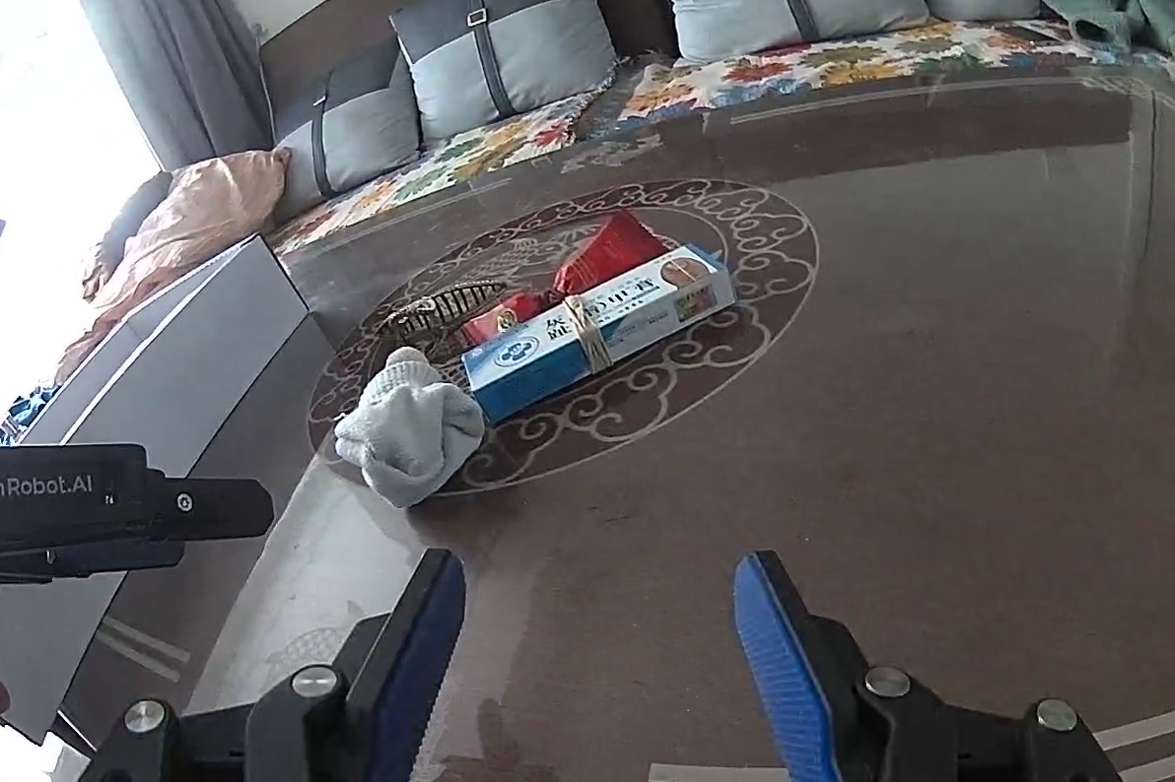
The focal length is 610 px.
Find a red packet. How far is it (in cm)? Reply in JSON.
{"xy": [620, 245], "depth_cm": 34.3}
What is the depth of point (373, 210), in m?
1.15
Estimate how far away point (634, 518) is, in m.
0.23
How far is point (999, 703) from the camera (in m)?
0.13
